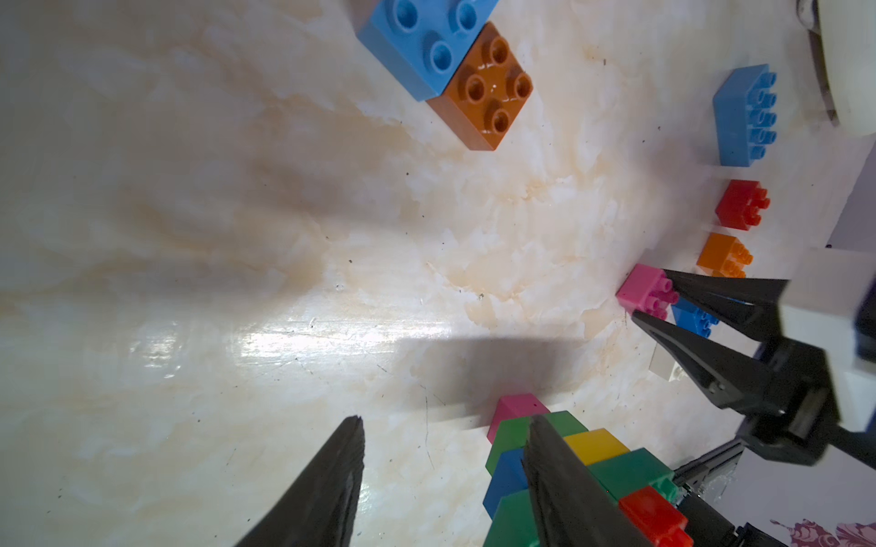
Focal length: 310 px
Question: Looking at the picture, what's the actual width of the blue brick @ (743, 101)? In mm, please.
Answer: about 44 millimeters

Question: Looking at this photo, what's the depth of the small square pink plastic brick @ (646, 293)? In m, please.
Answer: about 0.227 meters

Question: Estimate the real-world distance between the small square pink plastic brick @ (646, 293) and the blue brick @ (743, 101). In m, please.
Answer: about 0.144 meters

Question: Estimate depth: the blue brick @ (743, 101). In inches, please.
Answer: about 8.6 inches

